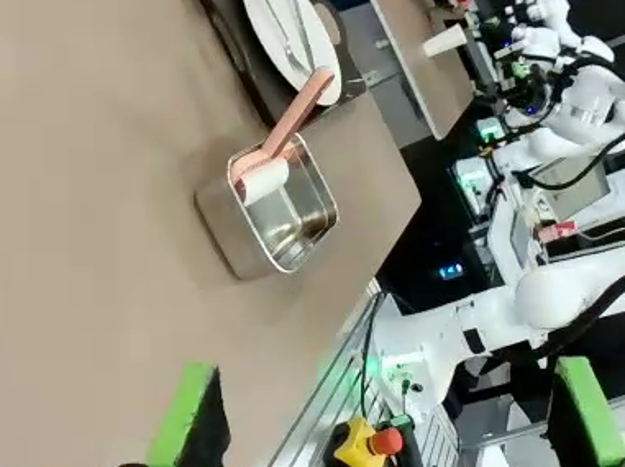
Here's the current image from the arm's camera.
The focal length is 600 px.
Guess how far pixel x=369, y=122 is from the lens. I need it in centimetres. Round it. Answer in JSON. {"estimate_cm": 108}
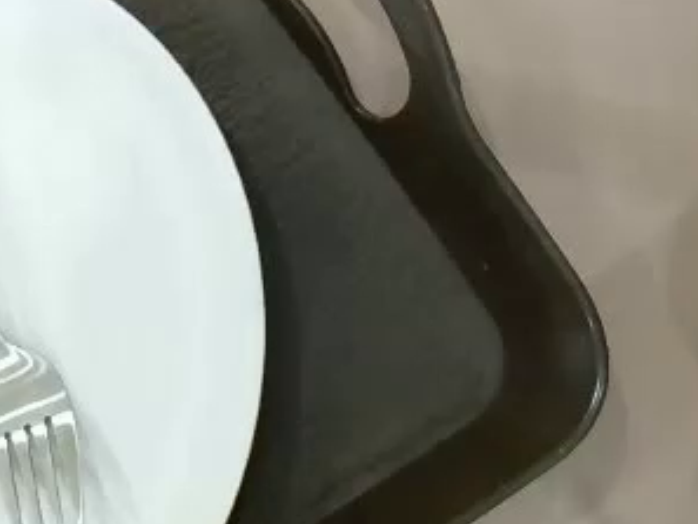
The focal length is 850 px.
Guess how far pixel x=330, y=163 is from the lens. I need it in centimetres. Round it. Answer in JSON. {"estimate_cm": 25}
